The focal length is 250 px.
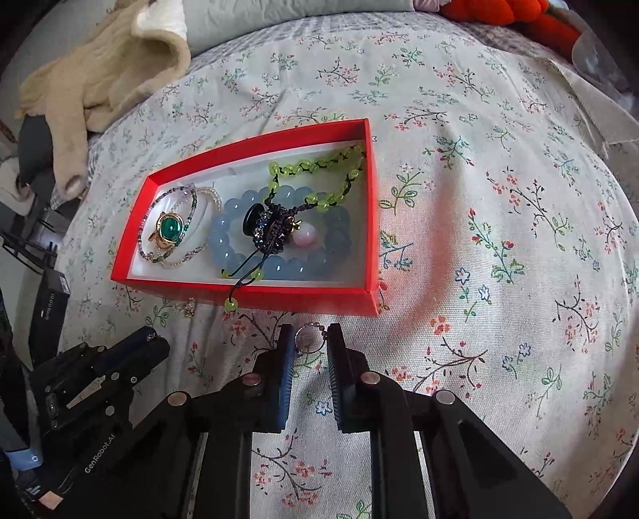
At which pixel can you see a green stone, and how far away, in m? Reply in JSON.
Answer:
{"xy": [169, 230], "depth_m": 0.151}

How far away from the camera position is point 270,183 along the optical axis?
0.14m

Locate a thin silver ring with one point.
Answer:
(306,339)

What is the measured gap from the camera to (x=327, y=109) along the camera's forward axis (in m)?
0.22

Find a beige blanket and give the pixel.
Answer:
(100, 80)

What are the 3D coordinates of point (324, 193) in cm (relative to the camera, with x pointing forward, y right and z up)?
(12.3, 0.6, 4.0)

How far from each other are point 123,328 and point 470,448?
11.28 inches

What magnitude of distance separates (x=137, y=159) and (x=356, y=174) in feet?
1.40

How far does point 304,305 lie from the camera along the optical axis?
0.12 metres

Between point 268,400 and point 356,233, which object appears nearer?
point 268,400

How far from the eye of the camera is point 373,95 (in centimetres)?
22.9

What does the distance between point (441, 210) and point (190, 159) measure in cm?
18.3

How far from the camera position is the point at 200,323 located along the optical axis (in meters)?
0.17

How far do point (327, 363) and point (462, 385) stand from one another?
82mm

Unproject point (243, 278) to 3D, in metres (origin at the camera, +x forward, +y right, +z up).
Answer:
(0.112, -0.032, -0.004)

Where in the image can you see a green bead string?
(320, 164)

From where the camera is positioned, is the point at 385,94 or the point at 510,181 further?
the point at 385,94

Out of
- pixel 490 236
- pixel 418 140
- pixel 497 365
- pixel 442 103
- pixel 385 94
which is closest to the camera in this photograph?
pixel 497 365

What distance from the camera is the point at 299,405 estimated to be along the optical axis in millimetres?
131

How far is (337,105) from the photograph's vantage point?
225 millimetres

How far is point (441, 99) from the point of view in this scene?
0.20 metres
